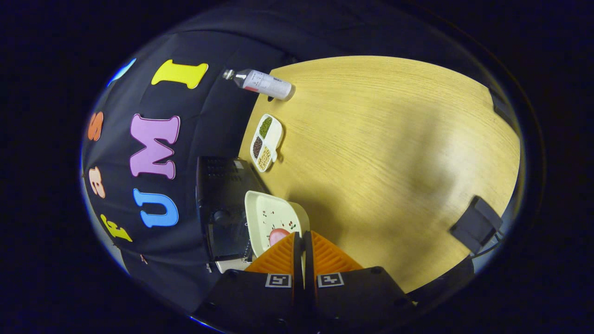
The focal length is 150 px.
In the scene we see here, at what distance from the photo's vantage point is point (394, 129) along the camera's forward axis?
0.172m

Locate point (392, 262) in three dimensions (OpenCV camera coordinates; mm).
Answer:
(136, 153, 157)

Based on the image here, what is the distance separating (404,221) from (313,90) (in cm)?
33.7

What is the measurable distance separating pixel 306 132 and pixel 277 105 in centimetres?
19.0

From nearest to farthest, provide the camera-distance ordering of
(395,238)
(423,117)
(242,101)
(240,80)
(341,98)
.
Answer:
1. (423,117)
2. (395,238)
3. (341,98)
4. (240,80)
5. (242,101)

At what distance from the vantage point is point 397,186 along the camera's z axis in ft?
0.562

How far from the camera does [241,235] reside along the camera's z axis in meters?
0.373

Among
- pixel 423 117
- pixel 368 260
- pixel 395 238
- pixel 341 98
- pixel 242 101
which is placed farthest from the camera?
pixel 242 101

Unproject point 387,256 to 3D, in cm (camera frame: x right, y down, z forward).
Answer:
(12.9, 14.3, 16.7)

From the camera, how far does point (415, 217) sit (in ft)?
0.485

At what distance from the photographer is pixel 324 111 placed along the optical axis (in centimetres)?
27.4

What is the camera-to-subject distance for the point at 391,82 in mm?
160

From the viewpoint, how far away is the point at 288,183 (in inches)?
14.15

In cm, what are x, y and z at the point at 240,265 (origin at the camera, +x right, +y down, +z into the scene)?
(-25.3, 44.3, 48.5)

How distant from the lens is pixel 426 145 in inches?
5.43

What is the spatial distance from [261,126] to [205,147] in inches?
16.30

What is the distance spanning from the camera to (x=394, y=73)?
0.151m

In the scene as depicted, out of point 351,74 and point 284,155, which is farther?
point 284,155

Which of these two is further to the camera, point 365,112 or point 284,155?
point 284,155

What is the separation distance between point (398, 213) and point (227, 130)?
79.8 centimetres

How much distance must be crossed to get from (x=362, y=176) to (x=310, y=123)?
0.169m

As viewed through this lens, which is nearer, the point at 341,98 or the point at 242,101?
the point at 341,98

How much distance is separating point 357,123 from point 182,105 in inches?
30.23
